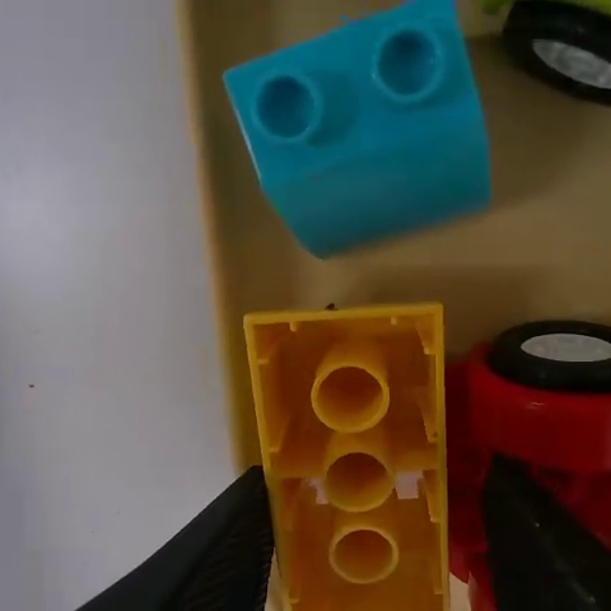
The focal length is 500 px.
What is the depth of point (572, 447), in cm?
7.6
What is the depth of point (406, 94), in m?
0.064
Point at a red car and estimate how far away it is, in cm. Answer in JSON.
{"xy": [598, 441], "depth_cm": 7.5}
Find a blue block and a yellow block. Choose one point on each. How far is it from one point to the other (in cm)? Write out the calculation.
Blue block: at (369, 152), depth ≈ 6.9 cm
Yellow block: at (395, 446), depth ≈ 8.4 cm
Offset in the image plane ≈ 4.5 cm
Depth offset = 8.4 - 6.9 = 1.5 cm
Total distance = √(offset in the image plane² + depth offset²) = √(4.5² + 1.5²) = 4.7 cm
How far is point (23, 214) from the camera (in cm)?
10.7
